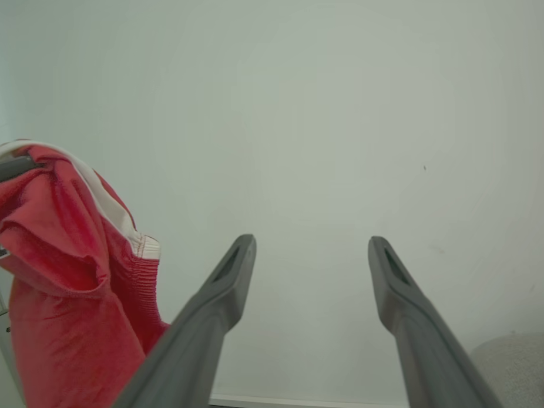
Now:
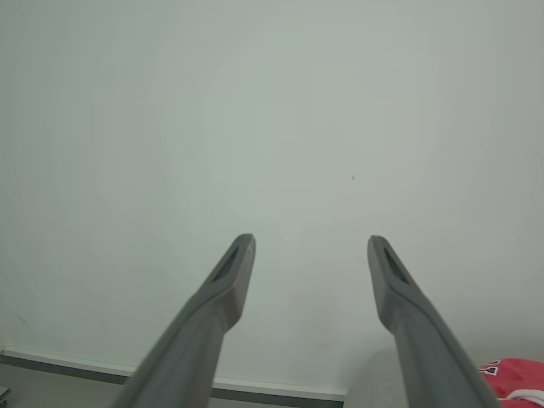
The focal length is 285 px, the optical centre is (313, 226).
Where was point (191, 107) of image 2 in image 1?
[259, 124]
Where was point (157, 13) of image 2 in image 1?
[227, 50]
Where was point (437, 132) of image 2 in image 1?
[493, 104]
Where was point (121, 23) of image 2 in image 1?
[197, 64]
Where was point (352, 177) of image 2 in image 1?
[414, 162]
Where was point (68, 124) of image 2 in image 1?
[153, 157]
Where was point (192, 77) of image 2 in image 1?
[259, 97]
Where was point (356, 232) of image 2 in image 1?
[425, 217]
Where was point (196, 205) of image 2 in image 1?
[268, 213]
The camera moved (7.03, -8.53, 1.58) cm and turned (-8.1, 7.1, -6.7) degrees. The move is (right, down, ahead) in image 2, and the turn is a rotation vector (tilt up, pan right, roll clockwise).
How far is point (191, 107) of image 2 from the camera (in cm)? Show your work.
In image 1: (259, 124)
Lens distortion: small
Corrected for the turn = (259, 124) rotated by (8.1, -7.1, 6.7) degrees = (233, 63)
Shift in y = 63 - 107 = -44 px
Pixels from centre = 63 - 226 = -163 px
Depth = (focal length * move down - pixels from centre * move ahead) / shift = (285 * (-8.53) - (-163) * 1.58) / (-44) = (-2431.05 - (-257.54)) / (-44) = -2173.51 / (-44) = 49.4 cm
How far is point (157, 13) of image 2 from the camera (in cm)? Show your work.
In image 1: (227, 50)
Lens distortion: too large to triangulate
Depth by eye ~ 45.5 cm
